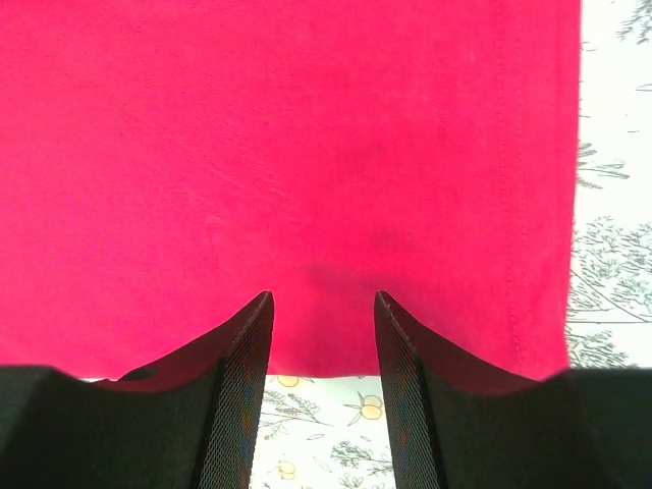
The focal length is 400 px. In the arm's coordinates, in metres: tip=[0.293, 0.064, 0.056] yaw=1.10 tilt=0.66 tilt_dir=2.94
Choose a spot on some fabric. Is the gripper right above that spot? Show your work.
Fabric: pixel (322, 153)
Spot straight below the gripper: (342, 267)
Error right in the image ≈ -0.010 m
Error up in the image ≈ 0.053 m
Image right, in the arm's axes = (cos(yaw), sin(yaw)) = (cos(1.10), sin(1.10)) = (0.454, 0.891)
Image up, in the arm's axes = (-sin(yaw), cos(yaw)) = (-0.891, 0.454)
Move = error right × image right + error up × image up = -0.010 × (0.454, 0.891) + 0.053 × (-0.891, 0.454) = (-0.052, 0.015) m
New position = tip + move = (0.293, 0.064) + (-0.052, 0.015) = (0.241, 0.079) m
Length of the move = √((-0.052)² + 0.015²) = 0.054 m
Lined up (within 0.02 m)? 0.054 ≥ 0.02, so no
